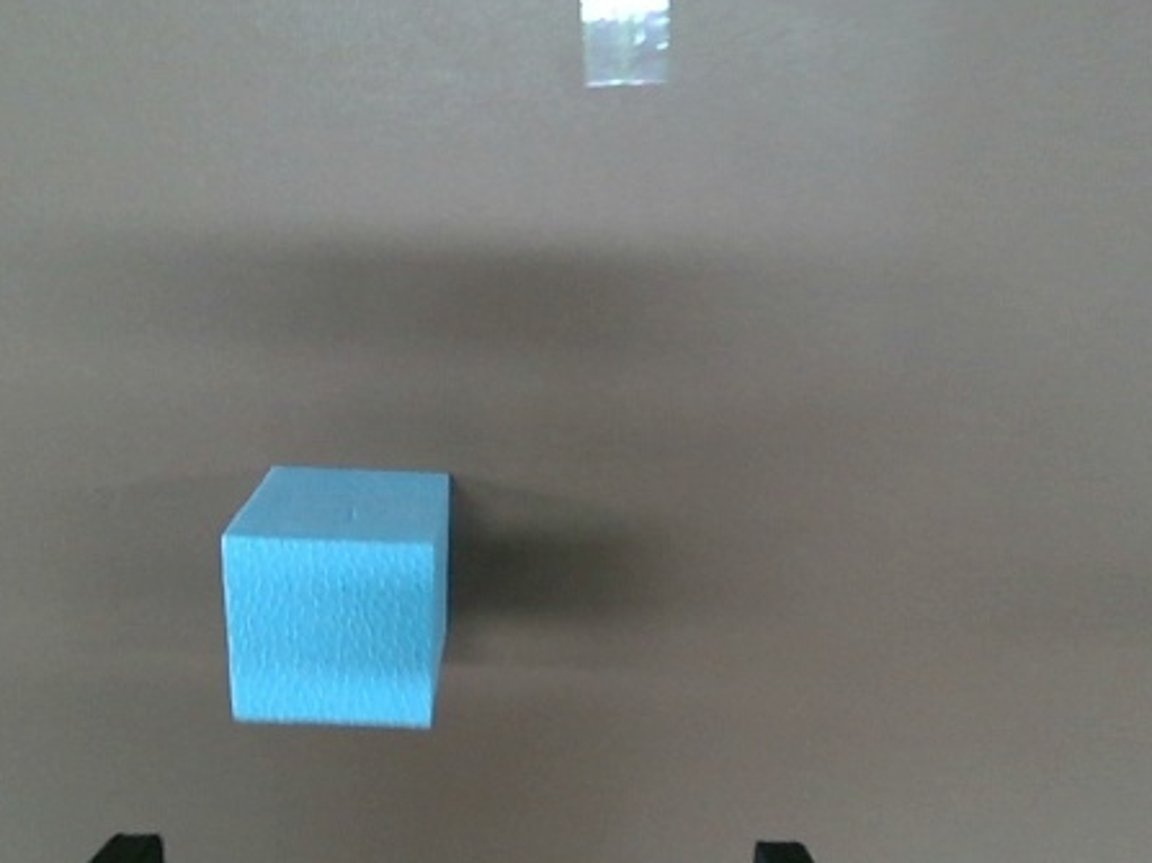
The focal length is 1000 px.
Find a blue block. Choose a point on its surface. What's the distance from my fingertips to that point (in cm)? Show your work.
Where the fingertips would meet: at (463, 860), depth ≈ 16.4 cm
Blue block: at (331, 555), depth ≈ 28.1 cm
Ahead = object depth - fingertip depth = 28.1 - 16.4 = 11.7 cm
Right of the fingertips ≈ -4.4 cm
Down from the fingertips ≈ -4.2 cm
Distance = √(ahead² + right² + down²) = √(11.7² + (-4.4)² + (-4.2)²) = 13.2 cm
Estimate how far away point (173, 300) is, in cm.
31.7
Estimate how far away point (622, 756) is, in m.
0.381
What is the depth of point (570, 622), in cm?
36.0
